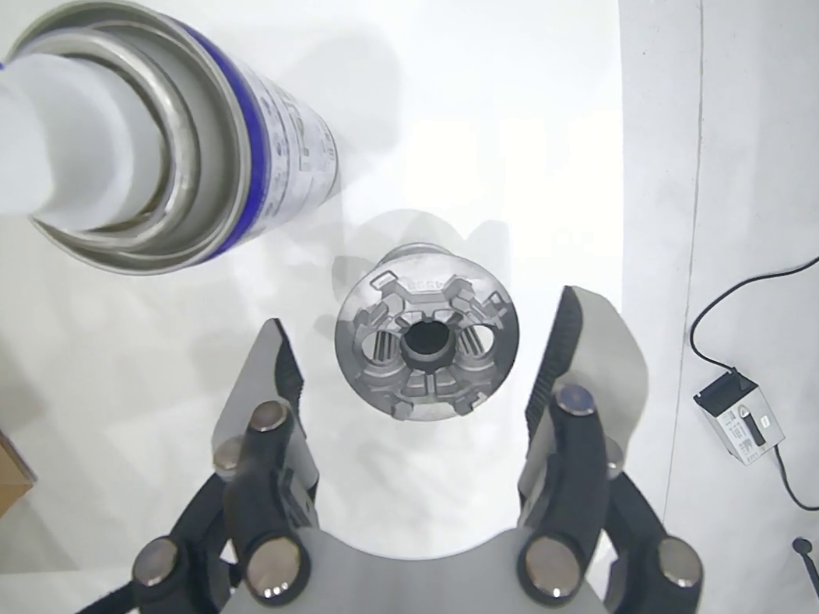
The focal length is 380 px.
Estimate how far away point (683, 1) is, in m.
0.62
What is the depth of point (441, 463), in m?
0.21
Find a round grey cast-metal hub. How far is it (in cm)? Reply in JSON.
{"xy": [428, 332], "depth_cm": 11.8}
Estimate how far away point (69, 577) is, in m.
0.23
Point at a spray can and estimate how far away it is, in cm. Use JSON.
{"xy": [141, 147], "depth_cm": 5.1}
